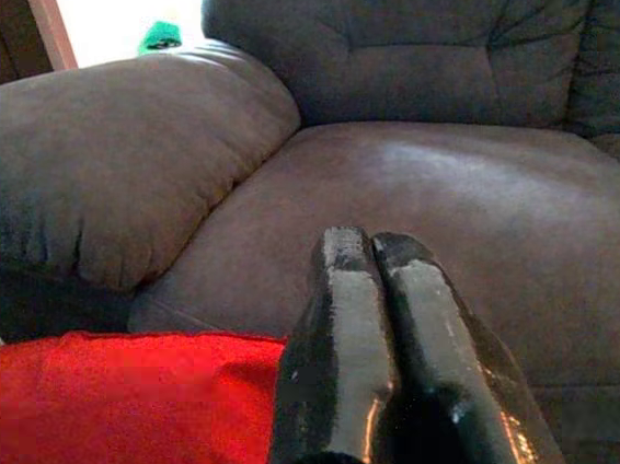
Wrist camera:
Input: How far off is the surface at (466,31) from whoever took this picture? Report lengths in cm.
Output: It's 68.3 centimeters away.
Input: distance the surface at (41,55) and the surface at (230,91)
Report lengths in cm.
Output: About 75.3 centimeters apart.
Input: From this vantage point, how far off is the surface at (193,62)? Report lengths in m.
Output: Somewhere near 0.628 meters.
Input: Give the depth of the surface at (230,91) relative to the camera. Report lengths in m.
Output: Approximately 0.611 meters.
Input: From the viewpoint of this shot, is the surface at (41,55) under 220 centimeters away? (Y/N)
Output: Y
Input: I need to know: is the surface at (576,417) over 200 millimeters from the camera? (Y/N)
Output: Y
